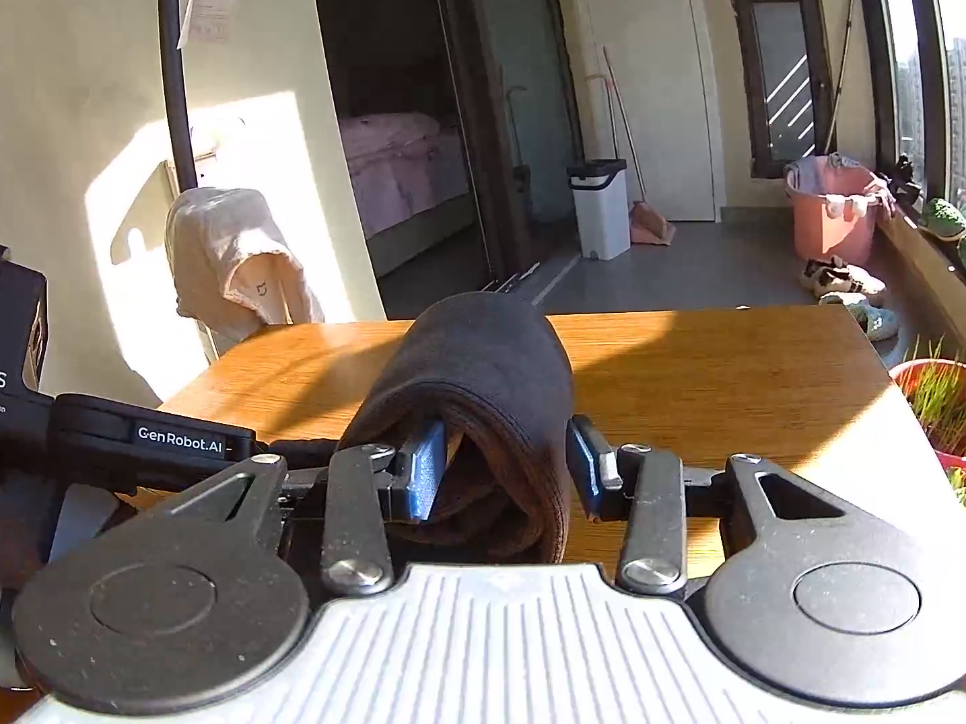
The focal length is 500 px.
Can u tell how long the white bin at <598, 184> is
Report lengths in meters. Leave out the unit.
0.410
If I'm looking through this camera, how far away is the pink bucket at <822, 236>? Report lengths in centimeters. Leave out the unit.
153.3
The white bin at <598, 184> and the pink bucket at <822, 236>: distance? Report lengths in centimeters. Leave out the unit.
89.3
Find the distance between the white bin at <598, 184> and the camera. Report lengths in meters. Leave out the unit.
1.906
